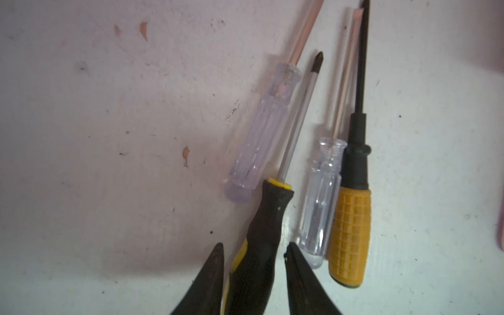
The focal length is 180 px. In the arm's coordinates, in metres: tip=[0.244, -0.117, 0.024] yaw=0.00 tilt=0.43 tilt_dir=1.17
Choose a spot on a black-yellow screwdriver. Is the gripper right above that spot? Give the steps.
Black-yellow screwdriver: at (268, 218)
Where the gripper would land: (251, 255)
Error right in the image: about 0.010 m
Error up in the image: about 0.018 m
Image right, in the arm's axes = (cos(yaw), sin(yaw)) = (cos(0.00), sin(0.00)) = (1.000, 0.000)
Image up, in the arm's axes = (-sin(yaw), cos(yaw)) = (0.000, 1.000)
Move = error right * image right + error up * image up = 0.010 * (1.000, 0.000) + 0.018 * (0.000, 1.000) = (0.010, 0.018) m
Target = tip + move = (0.244, -0.117) + (0.010, 0.018) = (0.254, -0.099) m
Distance to move = sqrt(0.010^2 + 0.018^2) = 0.021 m
Lined up (within 0.02 m)? 0.021 >= 0.02, so no
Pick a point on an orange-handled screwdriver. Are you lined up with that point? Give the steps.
Orange-handled screwdriver: at (352, 231)
Where the gripper would land: (251, 255)
Error right in the image: about 0.059 m
Error up in the image: about 0.008 m
Image right, in the arm's axes = (cos(yaw), sin(yaw)) = (cos(0.00), sin(0.00)) = (1.000, 0.000)
Image up, in the arm's axes = (-sin(yaw), cos(yaw)) = (0.000, 1.000)
Move = error right * image right + error up * image up = 0.059 * (1.000, 0.000) + 0.008 * (0.000, 1.000) = (0.059, 0.008) m
Target = tip + move = (0.244, -0.117) + (0.059, 0.008) = (0.303, -0.109) m
Distance to move = sqrt(0.059^2 + 0.008^2) = 0.060 m
Lined up (within 0.02 m)? 0.060 >= 0.02, so no
